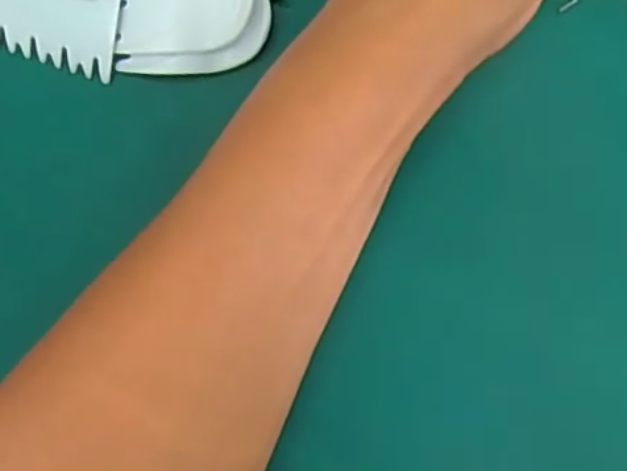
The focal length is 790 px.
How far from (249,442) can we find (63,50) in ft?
0.429

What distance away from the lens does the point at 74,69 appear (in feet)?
0.799

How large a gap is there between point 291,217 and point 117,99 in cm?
8.3

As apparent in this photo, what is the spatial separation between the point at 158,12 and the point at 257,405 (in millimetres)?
119

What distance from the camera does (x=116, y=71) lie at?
9.54 inches

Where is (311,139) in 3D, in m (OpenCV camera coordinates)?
(-0.001, -0.023, 0.193)

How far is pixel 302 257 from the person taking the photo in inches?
8.01

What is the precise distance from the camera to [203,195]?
198 mm

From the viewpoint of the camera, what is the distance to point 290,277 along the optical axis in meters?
0.203

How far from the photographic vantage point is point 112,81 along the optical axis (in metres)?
0.244

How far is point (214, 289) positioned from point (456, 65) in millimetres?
83

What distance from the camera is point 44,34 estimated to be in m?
0.240

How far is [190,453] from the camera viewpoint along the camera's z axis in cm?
19.5

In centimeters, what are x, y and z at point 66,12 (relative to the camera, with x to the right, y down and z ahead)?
(-7.4, -6.6, 23.5)

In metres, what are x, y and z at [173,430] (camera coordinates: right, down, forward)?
(-0.035, 0.048, 0.191)

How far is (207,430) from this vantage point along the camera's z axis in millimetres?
197
